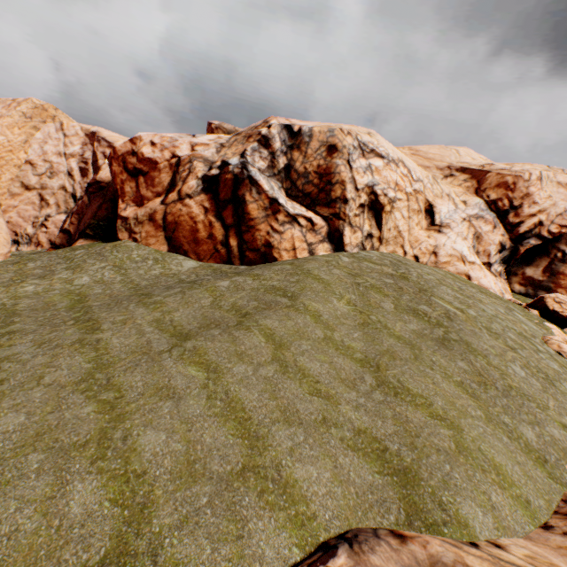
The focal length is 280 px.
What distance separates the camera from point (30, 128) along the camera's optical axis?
52.0 meters

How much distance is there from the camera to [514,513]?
7703 mm

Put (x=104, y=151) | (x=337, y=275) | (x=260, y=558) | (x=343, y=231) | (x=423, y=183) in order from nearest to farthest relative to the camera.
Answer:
1. (x=260, y=558)
2. (x=337, y=275)
3. (x=343, y=231)
4. (x=423, y=183)
5. (x=104, y=151)

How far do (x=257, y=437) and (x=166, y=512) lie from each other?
110 inches

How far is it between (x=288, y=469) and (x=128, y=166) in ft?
103

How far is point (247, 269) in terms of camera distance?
2214 centimetres

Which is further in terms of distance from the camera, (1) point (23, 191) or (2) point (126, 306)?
(1) point (23, 191)

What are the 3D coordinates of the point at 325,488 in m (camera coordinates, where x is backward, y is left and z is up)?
(-7.29, -1.08, -5.27)

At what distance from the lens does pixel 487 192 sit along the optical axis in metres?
34.4

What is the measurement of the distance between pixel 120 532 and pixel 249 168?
77.7ft

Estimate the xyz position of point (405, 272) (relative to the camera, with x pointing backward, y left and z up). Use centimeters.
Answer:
(-2131, -916, 83)

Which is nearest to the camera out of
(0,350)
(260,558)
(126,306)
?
(260,558)

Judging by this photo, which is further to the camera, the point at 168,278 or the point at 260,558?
the point at 168,278

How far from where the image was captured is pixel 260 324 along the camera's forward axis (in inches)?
538

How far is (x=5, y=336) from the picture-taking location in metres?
13.1

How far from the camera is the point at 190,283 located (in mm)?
19312

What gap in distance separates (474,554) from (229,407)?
6.78 metres

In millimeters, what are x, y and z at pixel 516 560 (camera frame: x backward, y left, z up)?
(-5922, -4876, -5783)

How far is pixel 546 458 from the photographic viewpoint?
10289 mm

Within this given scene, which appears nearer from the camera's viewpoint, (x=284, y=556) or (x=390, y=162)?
(x=284, y=556)

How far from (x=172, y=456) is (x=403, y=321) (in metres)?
13.2

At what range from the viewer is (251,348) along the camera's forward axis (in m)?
11.9

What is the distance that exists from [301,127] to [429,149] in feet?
93.7
